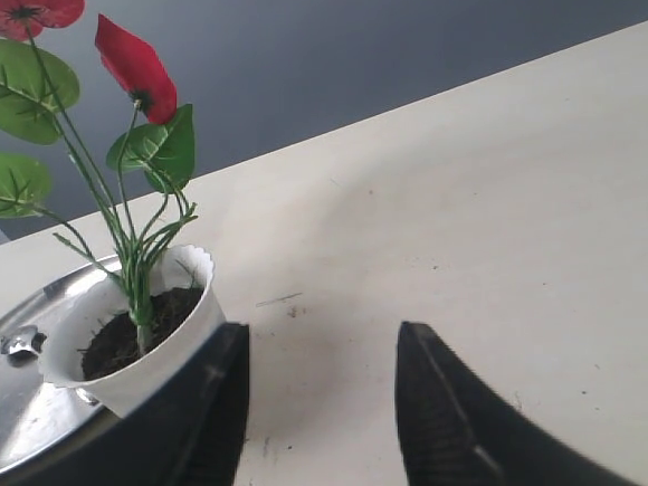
What is the depth value of the point at 431,196 in cm? Round it. Answer: 49 cm
Which would the camera see as farther away: the point at 237,227 or the point at 465,349? Answer: The point at 237,227
Tell me the distance between the camera and the point at 323,258. Measure in cm. Round it. Answer: 48 cm
For the point at 36,51 and the point at 442,11, which is farther from the camera? Answer: The point at 442,11
What's the distance to the point at 502,96 from the camera position in cm? Round it. Answer: 57 cm
I'm wondering how far the point at 442,11 is from the point at 323,258. Measure in cm. Round it. Answer: 60 cm
